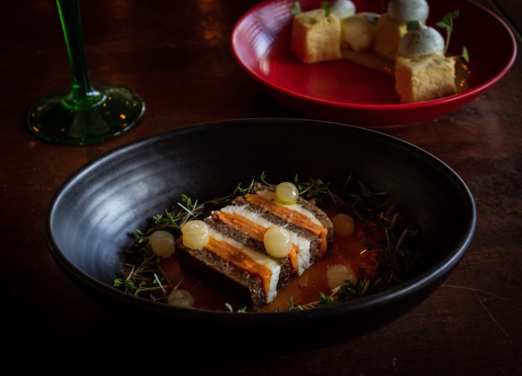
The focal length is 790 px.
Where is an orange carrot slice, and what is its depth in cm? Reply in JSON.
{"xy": [292, 218], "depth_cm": 39.1}
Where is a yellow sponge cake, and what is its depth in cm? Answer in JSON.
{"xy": [424, 78], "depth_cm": 52.6}
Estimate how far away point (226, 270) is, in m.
0.363
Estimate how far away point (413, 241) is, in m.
0.385
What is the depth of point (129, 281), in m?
0.368
